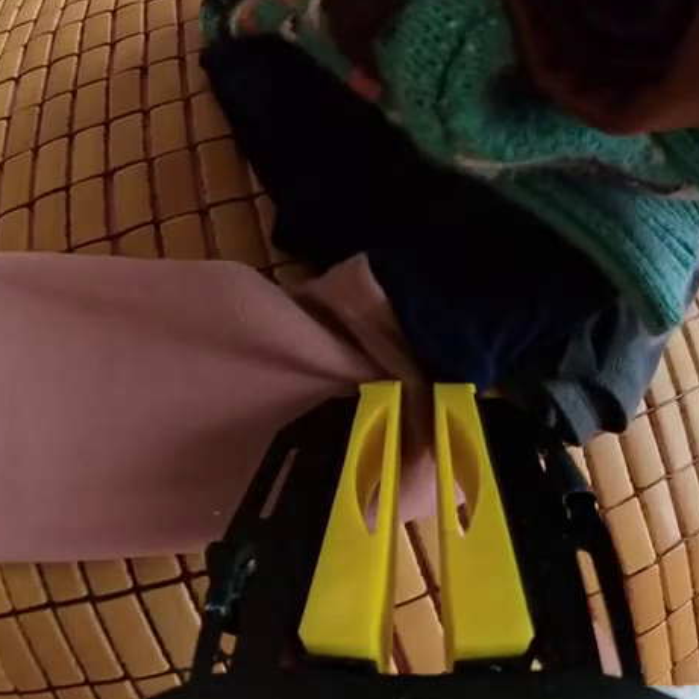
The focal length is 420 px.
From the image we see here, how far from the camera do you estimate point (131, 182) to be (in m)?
0.183

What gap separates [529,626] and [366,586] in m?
0.028

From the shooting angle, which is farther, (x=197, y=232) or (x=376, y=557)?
(x=197, y=232)

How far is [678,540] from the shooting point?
16.1cm

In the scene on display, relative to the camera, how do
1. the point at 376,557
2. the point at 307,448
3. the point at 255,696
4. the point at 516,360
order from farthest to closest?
1. the point at 516,360
2. the point at 307,448
3. the point at 376,557
4. the point at 255,696

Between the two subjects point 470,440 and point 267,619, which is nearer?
point 267,619

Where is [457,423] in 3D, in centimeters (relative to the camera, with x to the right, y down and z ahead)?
(2.6, 1.8, 9.9)

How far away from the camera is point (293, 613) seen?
6.1cm

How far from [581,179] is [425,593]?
6.44 inches

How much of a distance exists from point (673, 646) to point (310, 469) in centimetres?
23.3

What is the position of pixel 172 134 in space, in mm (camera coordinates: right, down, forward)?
(-90, -106, 189)

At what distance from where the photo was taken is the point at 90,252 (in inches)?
6.86

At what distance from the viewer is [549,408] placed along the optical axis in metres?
0.153

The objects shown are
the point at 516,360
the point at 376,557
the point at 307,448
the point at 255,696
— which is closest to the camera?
the point at 255,696

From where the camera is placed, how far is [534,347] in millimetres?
144

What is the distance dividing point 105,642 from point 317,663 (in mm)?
153

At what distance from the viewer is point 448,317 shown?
13.9cm

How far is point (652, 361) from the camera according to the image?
0.532 feet

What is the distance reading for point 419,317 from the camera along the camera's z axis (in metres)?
0.139

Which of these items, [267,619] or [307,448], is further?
[307,448]

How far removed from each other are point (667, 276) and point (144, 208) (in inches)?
8.33

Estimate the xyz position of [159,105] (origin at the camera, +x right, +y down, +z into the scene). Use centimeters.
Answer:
(-10.2, -12.7, 19.4)

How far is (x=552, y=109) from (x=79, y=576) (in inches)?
8.96
